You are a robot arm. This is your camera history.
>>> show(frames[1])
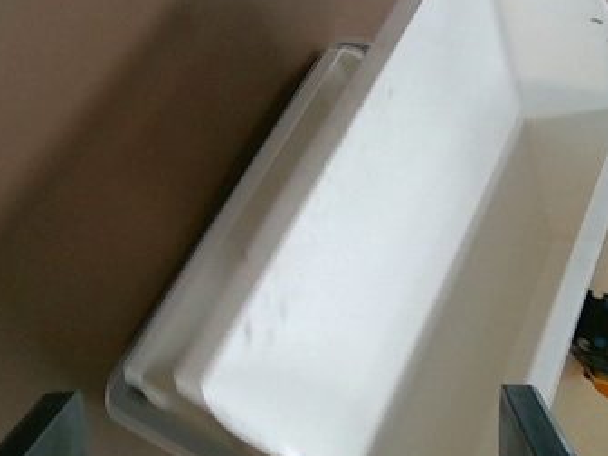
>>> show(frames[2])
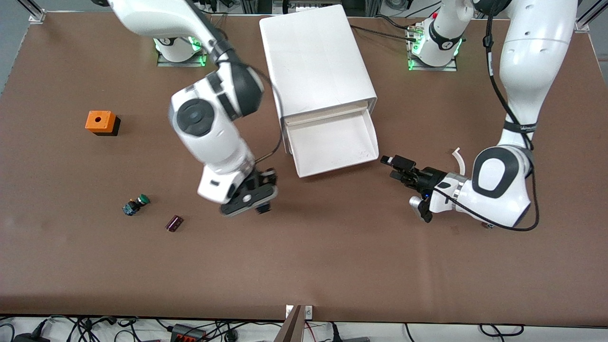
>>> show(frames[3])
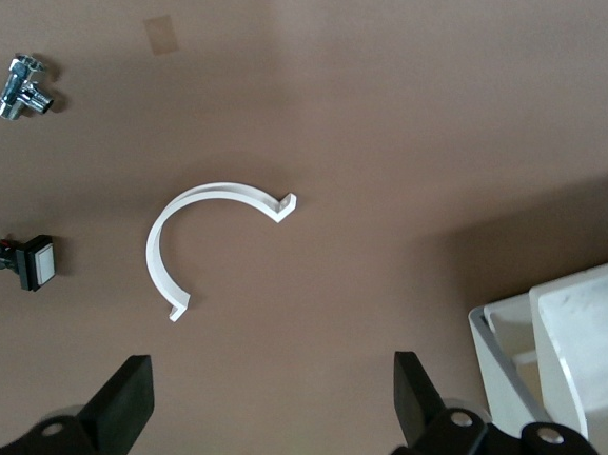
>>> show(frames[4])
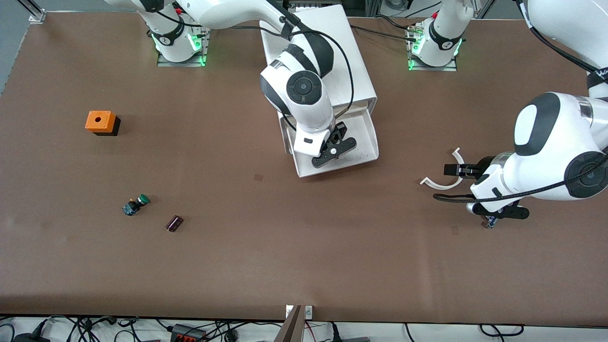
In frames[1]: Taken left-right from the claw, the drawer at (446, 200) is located 7 cm right.
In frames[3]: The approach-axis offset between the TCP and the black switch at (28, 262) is 24 cm.
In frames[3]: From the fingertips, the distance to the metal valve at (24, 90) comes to 34 cm.
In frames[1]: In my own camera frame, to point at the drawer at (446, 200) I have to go up.
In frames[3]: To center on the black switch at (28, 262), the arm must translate left.
